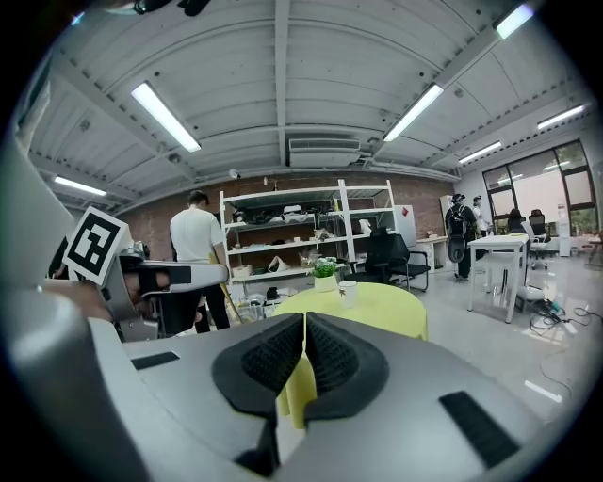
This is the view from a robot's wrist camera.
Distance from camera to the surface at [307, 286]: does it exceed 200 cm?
yes
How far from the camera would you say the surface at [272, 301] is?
221 cm
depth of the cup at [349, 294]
55 cm
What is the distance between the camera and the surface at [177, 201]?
280 cm
